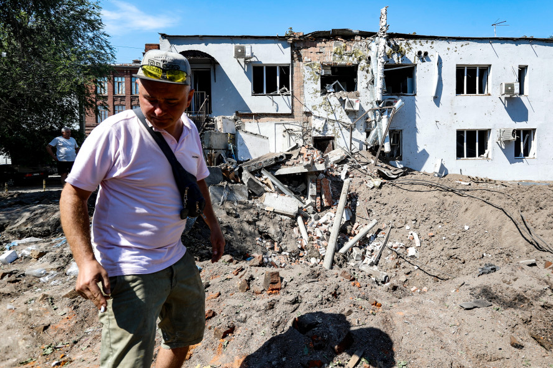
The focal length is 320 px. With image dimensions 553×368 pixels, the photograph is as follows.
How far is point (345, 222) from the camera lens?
29.3 feet

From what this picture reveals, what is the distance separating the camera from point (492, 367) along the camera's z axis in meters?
2.63

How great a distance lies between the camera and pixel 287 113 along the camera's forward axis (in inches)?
576

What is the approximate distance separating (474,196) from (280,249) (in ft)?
18.1

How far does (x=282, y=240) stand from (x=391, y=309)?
15.0 ft

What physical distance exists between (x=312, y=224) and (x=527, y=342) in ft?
19.4

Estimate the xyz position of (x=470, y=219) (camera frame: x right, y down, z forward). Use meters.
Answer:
(4.89, 0.89, 8.18)

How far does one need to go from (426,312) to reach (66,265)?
4635mm

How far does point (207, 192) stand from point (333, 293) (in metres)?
2.07

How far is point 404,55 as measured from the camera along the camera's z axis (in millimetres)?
14653

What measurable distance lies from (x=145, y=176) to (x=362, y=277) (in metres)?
5.15

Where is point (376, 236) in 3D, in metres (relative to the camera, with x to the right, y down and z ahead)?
(2.63, 1.39, 8.50)

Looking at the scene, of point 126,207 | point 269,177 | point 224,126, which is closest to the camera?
point 126,207

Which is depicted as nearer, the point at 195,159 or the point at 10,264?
the point at 195,159

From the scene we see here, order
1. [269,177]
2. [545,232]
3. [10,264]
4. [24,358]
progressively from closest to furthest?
[24,358], [10,264], [545,232], [269,177]

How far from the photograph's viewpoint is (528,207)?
7.82 m

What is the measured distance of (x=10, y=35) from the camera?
10.7m

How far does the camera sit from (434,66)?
584 inches

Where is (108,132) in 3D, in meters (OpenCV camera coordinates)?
(-0.84, -0.26, 1.61)

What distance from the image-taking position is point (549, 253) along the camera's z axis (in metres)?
6.14

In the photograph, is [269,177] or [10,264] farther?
[269,177]

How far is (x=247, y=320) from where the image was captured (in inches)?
125

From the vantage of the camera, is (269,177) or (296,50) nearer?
(269,177)
